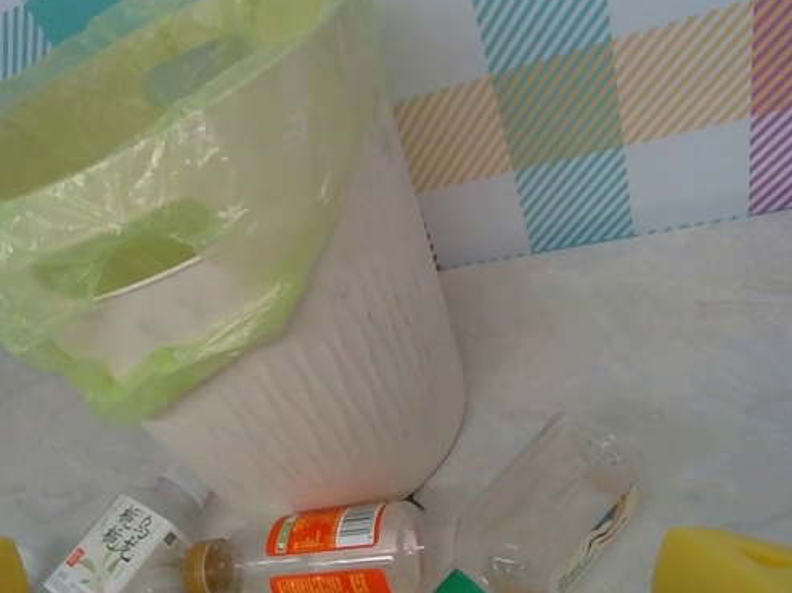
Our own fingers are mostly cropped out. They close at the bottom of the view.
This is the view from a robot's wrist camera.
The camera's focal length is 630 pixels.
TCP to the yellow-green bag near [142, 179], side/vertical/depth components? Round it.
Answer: Left 3 in; up 1 in; forward 7 in.
